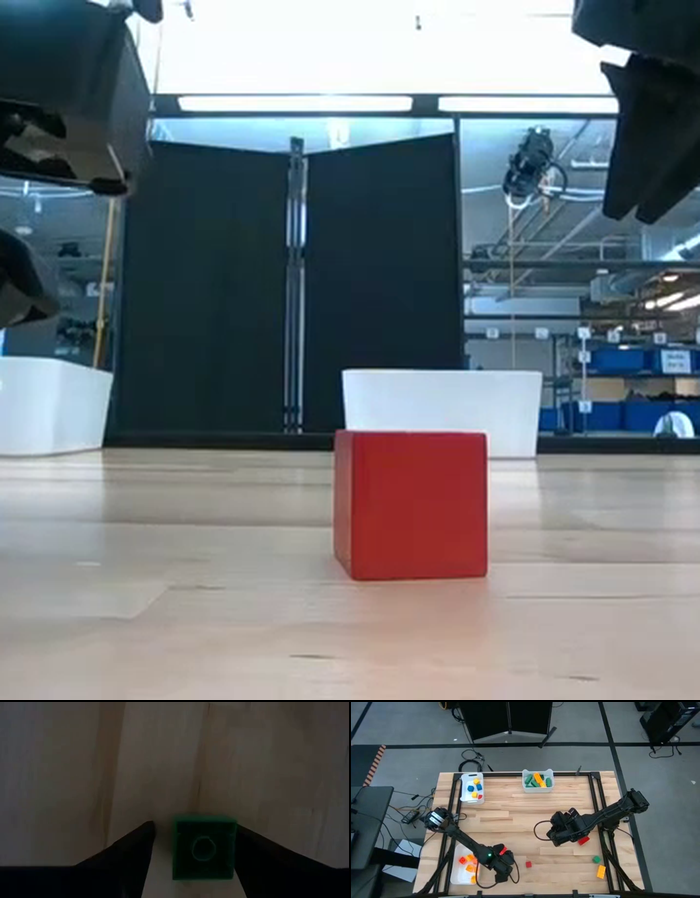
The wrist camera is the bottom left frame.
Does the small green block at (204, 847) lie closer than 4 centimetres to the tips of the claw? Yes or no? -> yes
